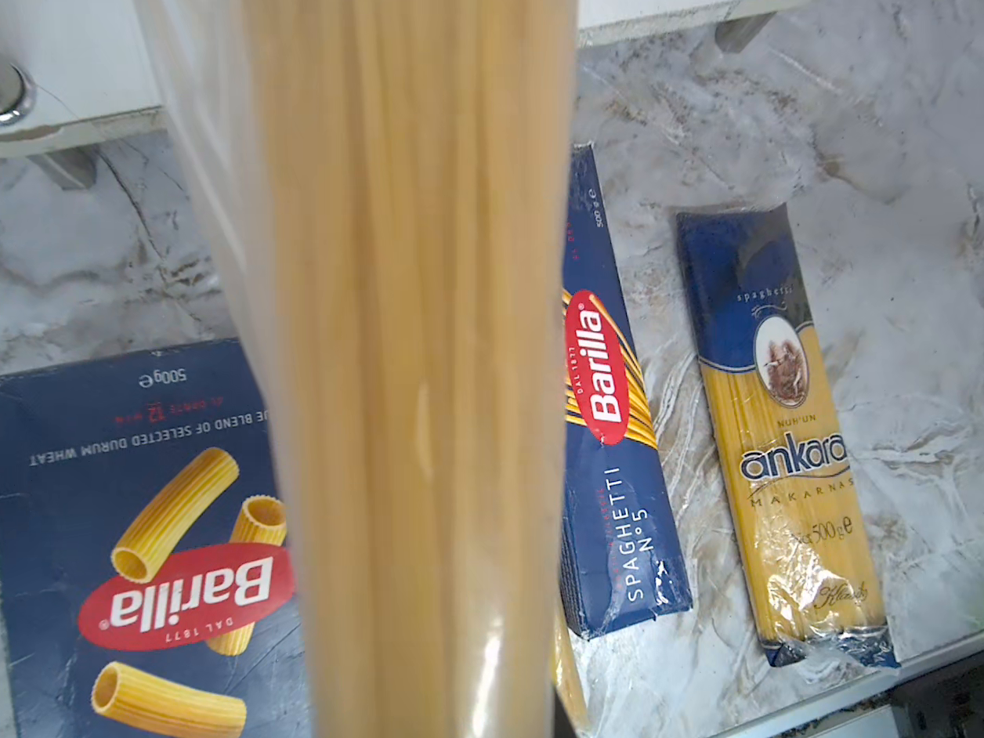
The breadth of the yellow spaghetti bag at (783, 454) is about 0.081 meters.
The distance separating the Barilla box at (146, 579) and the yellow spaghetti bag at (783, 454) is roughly 0.351 meters.
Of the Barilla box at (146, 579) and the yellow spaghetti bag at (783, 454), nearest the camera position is the Barilla box.
